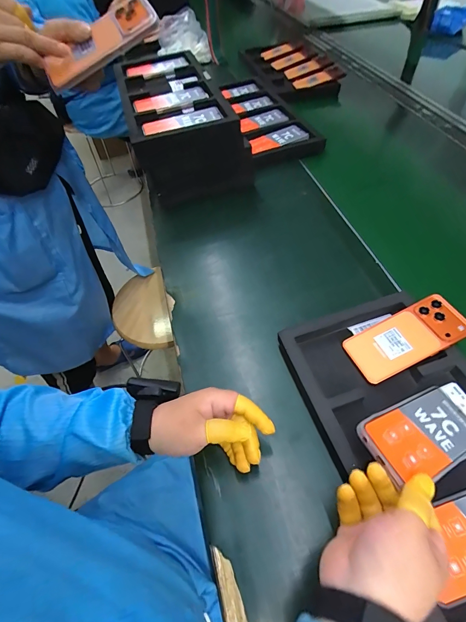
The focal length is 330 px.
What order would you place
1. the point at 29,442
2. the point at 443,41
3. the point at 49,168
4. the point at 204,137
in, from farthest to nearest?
1. the point at 443,41
2. the point at 204,137
3. the point at 49,168
4. the point at 29,442

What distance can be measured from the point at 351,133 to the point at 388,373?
1.18 metres

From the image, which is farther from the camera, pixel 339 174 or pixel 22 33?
pixel 339 174

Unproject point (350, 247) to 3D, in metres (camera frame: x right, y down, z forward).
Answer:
(0.227, -0.123, 0.635)

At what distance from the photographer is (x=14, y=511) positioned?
0.734ft

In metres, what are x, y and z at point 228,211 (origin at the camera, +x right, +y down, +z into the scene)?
(-0.011, -0.247, 0.815)

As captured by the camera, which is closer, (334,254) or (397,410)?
(397,410)

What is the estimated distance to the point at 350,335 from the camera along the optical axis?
507 millimetres

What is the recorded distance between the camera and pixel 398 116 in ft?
6.05

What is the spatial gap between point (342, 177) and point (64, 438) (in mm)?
1608

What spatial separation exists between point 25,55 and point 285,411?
1.858 ft

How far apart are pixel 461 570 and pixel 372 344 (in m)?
0.26

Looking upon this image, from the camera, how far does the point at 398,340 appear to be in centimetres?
47.2

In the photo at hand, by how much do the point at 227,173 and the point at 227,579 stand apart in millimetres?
723

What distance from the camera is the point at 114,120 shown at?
1588 millimetres

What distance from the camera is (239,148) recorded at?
2.366 feet

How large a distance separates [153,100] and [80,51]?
0.33 metres

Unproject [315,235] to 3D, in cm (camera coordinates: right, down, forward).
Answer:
(16.8, -15.5, 67.3)

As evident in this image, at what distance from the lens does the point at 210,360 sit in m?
0.51

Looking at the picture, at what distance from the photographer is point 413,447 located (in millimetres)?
352

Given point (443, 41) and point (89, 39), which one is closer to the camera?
point (89, 39)

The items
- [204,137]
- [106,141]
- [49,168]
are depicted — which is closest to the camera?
[49,168]

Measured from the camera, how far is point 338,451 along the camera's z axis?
0.41 m
